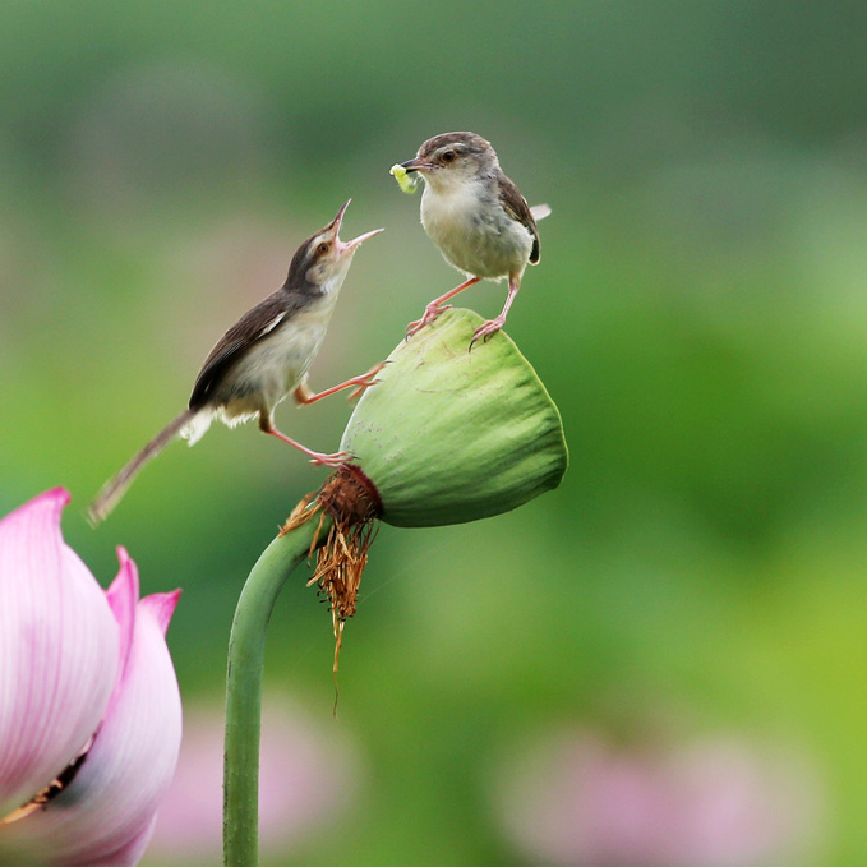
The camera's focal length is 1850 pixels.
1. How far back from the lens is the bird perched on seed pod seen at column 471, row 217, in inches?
29.1 inches.
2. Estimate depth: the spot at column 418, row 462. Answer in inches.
25.5 inches.
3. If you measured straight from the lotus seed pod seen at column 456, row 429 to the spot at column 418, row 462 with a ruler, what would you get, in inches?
0.7 inches.
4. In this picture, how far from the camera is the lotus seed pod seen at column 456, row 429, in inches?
25.5 inches.
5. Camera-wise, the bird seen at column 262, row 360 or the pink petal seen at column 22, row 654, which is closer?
The pink petal.
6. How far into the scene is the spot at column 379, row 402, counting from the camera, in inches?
26.3 inches.
